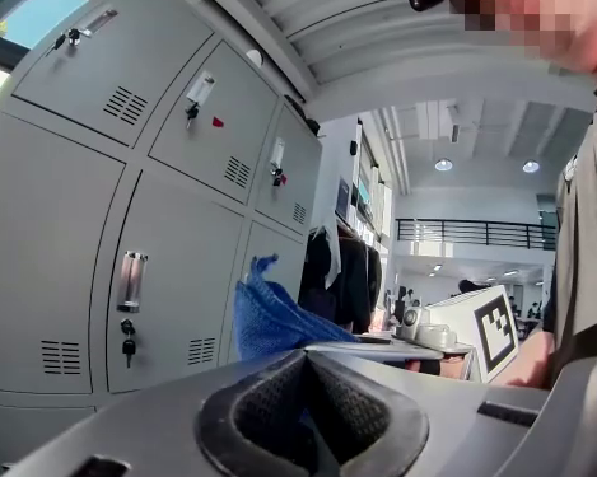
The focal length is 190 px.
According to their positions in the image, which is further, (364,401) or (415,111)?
(415,111)

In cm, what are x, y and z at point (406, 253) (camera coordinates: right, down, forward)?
(339.2, 43.1, 551.7)

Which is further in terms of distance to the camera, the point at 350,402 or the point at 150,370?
the point at 150,370

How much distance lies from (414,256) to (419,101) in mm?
5327

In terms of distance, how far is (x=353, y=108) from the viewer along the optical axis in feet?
4.673

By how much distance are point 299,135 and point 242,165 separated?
0.336m

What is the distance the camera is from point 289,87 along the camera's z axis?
1.379 meters

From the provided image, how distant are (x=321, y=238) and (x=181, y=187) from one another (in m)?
1.032

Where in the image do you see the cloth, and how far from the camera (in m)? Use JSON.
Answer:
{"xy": [274, 318], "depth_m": 0.131}

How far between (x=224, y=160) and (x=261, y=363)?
478 mm

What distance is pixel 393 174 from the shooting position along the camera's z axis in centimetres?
510.4

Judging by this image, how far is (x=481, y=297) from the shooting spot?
0.116m

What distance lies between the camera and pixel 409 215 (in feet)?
18.370

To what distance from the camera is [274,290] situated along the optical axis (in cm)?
13.8

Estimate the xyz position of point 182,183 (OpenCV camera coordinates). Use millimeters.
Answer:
(-241, -118, 367)

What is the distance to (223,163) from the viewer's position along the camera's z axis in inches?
17.63

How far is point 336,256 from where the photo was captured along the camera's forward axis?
4.273 ft

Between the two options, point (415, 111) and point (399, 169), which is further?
point (399, 169)
